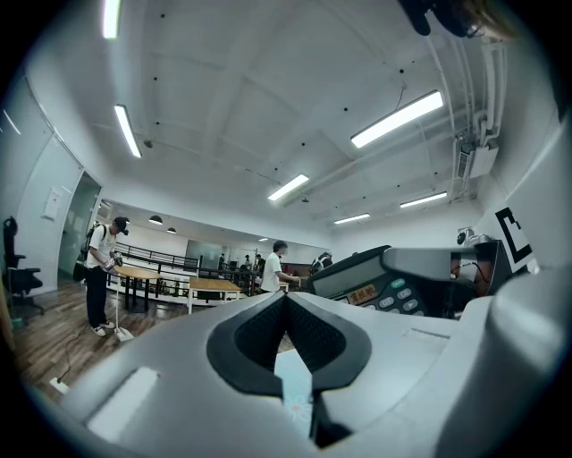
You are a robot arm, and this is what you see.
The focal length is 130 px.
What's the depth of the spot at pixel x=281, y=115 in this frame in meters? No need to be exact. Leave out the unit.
2.0
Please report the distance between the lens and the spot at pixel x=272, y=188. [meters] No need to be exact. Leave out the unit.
4.2
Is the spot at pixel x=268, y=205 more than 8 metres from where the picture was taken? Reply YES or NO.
NO
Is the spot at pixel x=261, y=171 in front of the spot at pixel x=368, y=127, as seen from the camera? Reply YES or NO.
NO
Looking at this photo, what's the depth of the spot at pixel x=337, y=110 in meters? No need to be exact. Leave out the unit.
1.7
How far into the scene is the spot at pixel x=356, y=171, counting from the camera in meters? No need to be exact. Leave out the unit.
2.8
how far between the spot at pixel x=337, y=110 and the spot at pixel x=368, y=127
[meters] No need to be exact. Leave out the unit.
0.9
